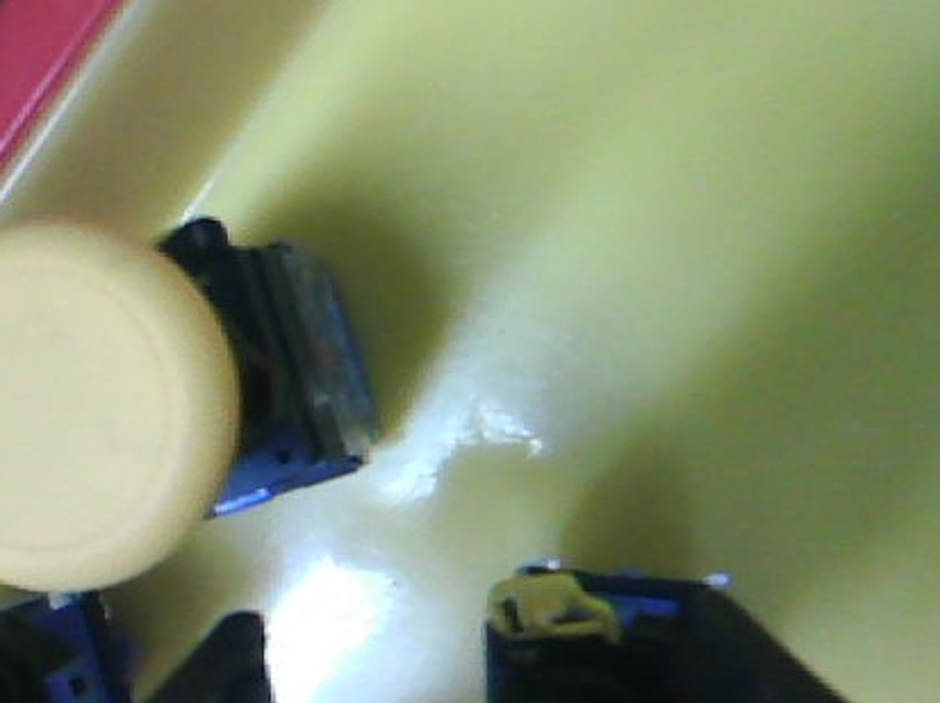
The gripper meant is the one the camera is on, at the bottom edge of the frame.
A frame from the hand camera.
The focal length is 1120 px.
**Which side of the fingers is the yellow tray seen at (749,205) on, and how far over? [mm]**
43 mm to the right.

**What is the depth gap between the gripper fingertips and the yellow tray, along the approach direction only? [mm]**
82 mm.

